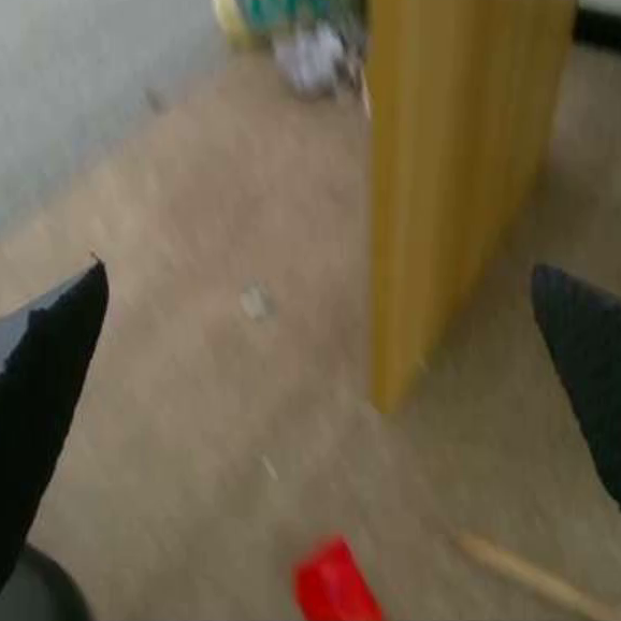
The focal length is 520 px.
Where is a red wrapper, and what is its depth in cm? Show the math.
Pixel: (337, 579)
Edges: (300, 610), (364, 577)
Apparent size = sqrt((364 - 300)^2 + (610 - 577)^2) = 72 px
True size: about 5.7 cm
Distance = focal length * true size / apparent size = 520 * 5.7 / 72 = 41.2 cm
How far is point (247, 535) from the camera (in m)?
0.49
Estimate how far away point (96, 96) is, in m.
1.07
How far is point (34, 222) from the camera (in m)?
0.81
